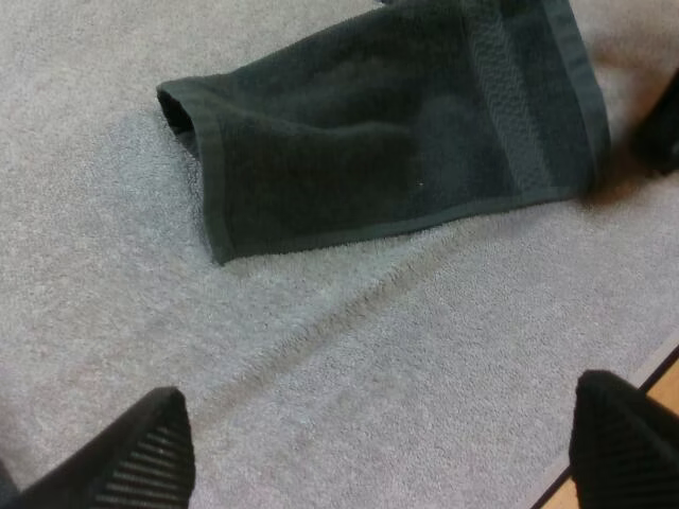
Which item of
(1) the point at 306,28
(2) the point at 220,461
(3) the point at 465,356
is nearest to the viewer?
(2) the point at 220,461

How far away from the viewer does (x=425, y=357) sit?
1.214 ft

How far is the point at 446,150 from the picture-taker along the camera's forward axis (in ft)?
1.418

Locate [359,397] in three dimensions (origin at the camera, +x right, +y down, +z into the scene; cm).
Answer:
(0.3, 7.2, 35.5)

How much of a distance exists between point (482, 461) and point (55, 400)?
0.738ft

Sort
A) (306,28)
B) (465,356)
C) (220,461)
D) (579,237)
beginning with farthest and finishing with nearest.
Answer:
(306,28) > (579,237) > (465,356) > (220,461)

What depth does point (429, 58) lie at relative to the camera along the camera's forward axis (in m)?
0.430

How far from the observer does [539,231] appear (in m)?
0.418

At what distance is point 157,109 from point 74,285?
131 mm

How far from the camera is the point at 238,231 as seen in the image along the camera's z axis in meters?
0.376

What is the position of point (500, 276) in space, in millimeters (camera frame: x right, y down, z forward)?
(91, 6, 400)

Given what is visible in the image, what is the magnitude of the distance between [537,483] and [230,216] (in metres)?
0.221

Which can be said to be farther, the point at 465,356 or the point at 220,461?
the point at 465,356

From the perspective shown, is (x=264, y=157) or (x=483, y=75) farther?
(x=483, y=75)

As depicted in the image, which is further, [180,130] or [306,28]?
[306,28]

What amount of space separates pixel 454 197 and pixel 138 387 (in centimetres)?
22.2

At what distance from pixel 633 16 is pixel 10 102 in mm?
466

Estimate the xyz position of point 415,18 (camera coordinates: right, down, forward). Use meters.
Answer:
(0.040, -0.159, 0.417)

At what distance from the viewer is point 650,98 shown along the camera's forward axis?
484 mm

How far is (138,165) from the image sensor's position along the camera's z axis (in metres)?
0.403

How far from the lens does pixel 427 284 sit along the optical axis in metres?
0.391

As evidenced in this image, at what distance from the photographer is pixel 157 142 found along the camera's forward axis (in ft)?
1.355

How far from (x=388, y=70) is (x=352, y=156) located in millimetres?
70
